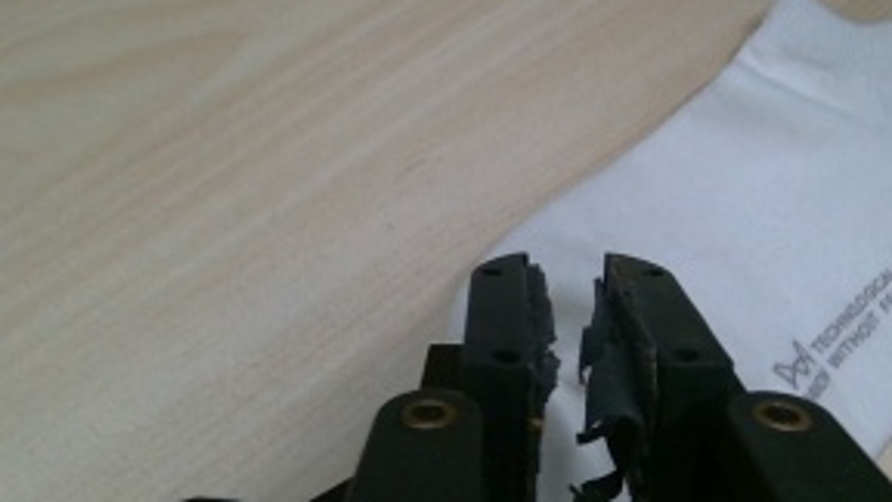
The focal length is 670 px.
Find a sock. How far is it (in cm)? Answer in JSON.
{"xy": [853, 190], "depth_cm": 16.3}
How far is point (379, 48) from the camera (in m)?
0.17
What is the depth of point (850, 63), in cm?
17.4
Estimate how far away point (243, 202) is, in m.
0.15
